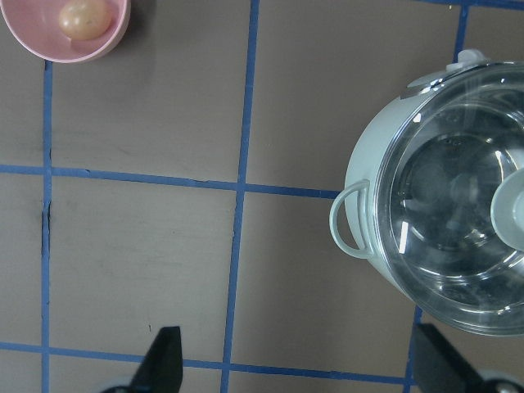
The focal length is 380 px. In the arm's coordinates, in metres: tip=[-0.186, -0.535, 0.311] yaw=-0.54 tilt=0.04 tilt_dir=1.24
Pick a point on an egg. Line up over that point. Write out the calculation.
Egg: pixel (83, 17)
Spot straight below the gripper: (278, 224)
Error right in the image ≈ -0.210 m
Error up in the image ≈ 0.237 m
Image right, in the arm's axes = (cos(yaw), sin(yaw)) = (cos(-0.54), sin(-0.54)) = (0.858, -0.514)
Image up, in the arm's axes = (-sin(yaw), cos(yaw)) = (0.514, 0.858)
Move = error right · image right + error up · image up = -0.210 · (0.858, -0.514) + 0.237 · (0.514, 0.858) = (-0.058, 0.311) m
Goal = tip + move = (-0.186, -0.535) + (-0.058, 0.311) = (-0.244, -0.224) m
Length of the move = √((-0.058)² + 0.311²) = 0.316 m
Lined up before the move (within 0.02 m)? 0.316 ≥ 0.02, so no
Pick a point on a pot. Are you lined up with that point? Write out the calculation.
Pot: pixel (368, 155)
Spot straight below the gripper: (278, 224)
Error right in the image ≈ 0.086 m
Error up in the image ≈ 0.080 m
Image right, in the arm's axes = (cos(yaw), sin(yaw)) = (cos(-0.54), sin(-0.54)) = (0.858, -0.514)
Image up, in the arm's axes = (-sin(yaw), cos(yaw)) = (0.514, 0.858)
Move = error right · image right + error up · image up = 0.086 · (0.858, -0.514) + 0.080 · (0.514, 0.858) = (0.115, 0.024) m
Goal = tip + move = (-0.186, -0.535) + (0.115, 0.024) = (-0.071, -0.511) m
Length of the move = √(0.115² + 0.024²) = 0.117 m
Lined up (within 0.02 m)? 0.117 ≥ 0.02, so no
